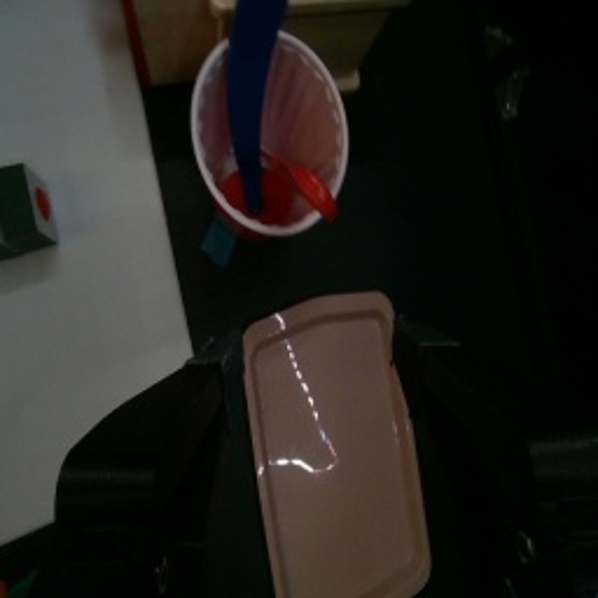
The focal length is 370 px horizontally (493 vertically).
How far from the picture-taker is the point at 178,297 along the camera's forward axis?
0.308m

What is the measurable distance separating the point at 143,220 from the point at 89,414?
123mm

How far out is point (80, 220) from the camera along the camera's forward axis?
0.285 m

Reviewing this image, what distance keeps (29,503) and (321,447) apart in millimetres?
235

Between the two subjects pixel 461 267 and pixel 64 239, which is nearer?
pixel 64 239

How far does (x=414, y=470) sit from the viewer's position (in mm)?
369

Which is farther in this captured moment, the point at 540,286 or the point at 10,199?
the point at 540,286

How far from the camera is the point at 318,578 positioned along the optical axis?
0.342m

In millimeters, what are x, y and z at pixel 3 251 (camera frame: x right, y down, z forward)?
(-209, -26, 254)

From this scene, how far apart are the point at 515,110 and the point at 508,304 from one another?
171 millimetres

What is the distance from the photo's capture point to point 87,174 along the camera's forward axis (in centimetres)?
28.7

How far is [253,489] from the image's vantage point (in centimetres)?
32.7

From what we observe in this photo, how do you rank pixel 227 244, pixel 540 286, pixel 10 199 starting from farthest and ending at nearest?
pixel 540 286
pixel 227 244
pixel 10 199

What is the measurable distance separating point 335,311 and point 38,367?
0.245m

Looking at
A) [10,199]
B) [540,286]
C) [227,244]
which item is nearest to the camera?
[10,199]

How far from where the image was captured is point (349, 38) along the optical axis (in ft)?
1.001

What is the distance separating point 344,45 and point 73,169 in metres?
0.235

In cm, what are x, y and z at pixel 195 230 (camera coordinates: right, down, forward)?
(-9.2, -4.5, 31.5)

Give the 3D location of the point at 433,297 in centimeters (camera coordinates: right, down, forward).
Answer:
(14.1, -0.2, 38.9)

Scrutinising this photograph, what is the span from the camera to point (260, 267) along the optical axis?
1.089 feet

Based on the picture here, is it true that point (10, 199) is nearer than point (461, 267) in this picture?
Yes

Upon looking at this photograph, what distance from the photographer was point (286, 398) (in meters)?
0.336

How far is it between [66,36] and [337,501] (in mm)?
377
